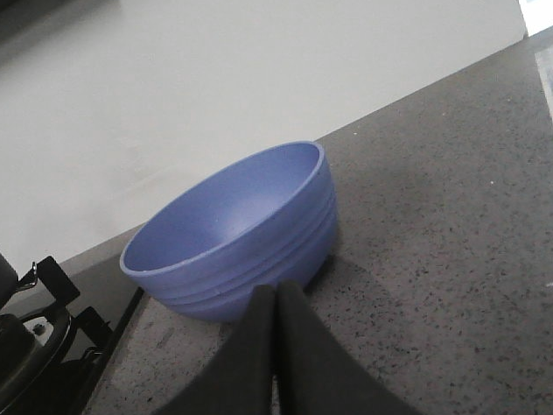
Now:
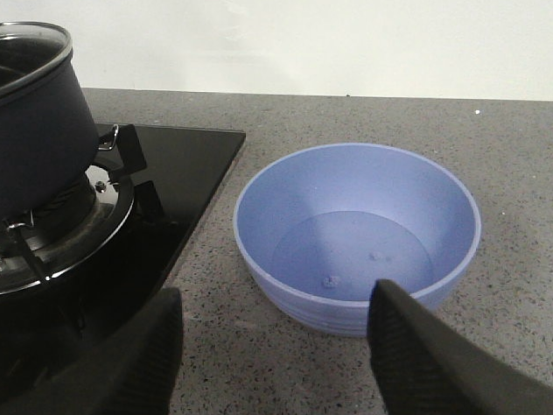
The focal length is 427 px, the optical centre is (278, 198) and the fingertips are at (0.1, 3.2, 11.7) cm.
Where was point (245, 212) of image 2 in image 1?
[139, 253]
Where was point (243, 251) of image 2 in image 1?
[138, 273]
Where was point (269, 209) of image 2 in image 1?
[173, 251]
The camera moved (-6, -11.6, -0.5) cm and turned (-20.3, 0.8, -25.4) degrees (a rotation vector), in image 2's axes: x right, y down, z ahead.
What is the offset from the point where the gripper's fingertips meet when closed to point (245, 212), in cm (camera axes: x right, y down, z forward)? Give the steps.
In image 1: (139, 253)
Lens distortion: small
With the camera's turn undone = (139, 253) rotated by (20.3, -0.8, 25.4) degrees = (150, 34)
Disparity in y = 34 - 212 = -178 px
Pixels from centre = 34 - 198 = -164 px
Depth = (focal length * move down - pixels from centre * move ahead) / disparity = (427 * (-11.6) - (-164) * (-0.5)) / (-178) = (-4953.2 - 82) / (-178) = -5035.2 / (-178) = 28.3 cm
Right of the camera = (x - centre x) * depth / focal length = (245 - 278) * 28.3 / 427 = -2.2 cm
Down from the camera = (y - centre y) * depth / focal length = (212 - 198) * 28.3 / 427 = 0.9 cm
From the fingertips = (right, down, depth) - fingertips = (-2.2, 0.9, 28.3) - (0.1, 3.2, 11.7) = (-2.3, -2.3, 16.6) cm
Between the fingers? no
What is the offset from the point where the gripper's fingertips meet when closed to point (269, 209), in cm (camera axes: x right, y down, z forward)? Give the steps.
In image 1: (173, 251)
Lens distortion: small
With the camera's turn undone = (173, 251) rotated by (20.3, -0.8, 25.4) degrees = (184, 48)
Disparity in y = 48 - 209 = -161 px
Pixels from centre = 48 - 198 = -150 px
Depth = (focal length * move down - pixels from centre * move ahead) / disparity = (427 * (-11.6) - (-150) * (-0.5)) / (-161) = (-4953.2 - 75) / (-161) = -5028.2 / (-161) = 31.2 cm
Right of the camera = (x - centre x) * depth / focal length = (269 - 278) * 31.2 / 427 = -0.7 cm
Down from the camera = (y - centre y) * depth / focal length = (209 - 198) * 31.2 / 427 = 0.8 cm
From the fingertips = (right, down, depth) - fingertips = (-0.7, 0.8, 31.2) - (0.1, 3.2, 11.7) = (-0.8, -2.4, 19.5) cm
Between the fingers? no
